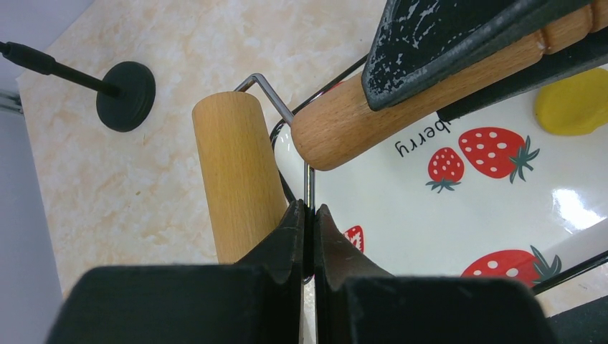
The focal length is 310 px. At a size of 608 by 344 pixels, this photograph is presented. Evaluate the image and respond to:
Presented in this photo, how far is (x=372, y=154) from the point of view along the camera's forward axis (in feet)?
1.07

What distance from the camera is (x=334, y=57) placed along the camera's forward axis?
0.36 metres

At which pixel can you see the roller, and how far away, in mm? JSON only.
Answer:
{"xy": [233, 179], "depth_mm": 149}

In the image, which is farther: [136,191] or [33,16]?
[33,16]

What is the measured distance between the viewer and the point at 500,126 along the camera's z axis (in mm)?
286

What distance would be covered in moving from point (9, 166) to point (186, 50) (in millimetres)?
416

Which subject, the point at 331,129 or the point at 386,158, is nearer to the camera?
the point at 331,129

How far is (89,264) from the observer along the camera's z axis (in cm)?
46.2

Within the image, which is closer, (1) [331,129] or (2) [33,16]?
(1) [331,129]

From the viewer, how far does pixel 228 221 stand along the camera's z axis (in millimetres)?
146

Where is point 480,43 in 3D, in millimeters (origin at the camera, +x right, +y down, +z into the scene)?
(40, -30, 71)

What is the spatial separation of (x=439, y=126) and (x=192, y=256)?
330 mm

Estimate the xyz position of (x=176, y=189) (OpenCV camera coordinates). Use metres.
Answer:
(-0.181, 0.024, 0.420)

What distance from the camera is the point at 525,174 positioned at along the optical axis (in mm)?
274

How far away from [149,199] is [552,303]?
47.0cm

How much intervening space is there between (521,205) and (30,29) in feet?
2.62

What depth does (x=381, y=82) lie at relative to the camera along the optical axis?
0.09 m

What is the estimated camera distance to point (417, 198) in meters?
0.30
